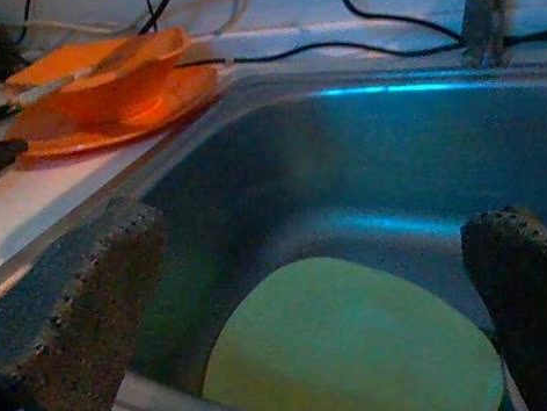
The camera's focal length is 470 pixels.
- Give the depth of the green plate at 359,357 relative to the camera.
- About 37.0cm.
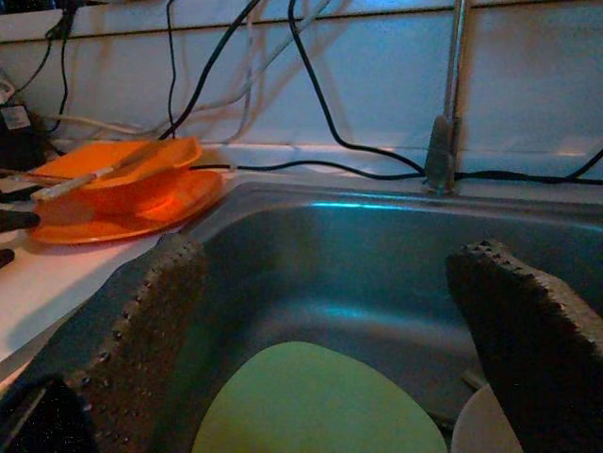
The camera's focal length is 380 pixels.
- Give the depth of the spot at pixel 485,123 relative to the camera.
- About 44.8cm.
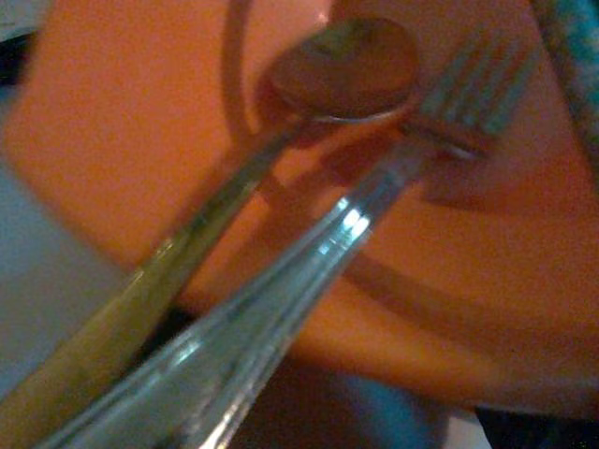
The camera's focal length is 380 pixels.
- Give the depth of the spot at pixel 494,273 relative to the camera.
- About 7.7cm.
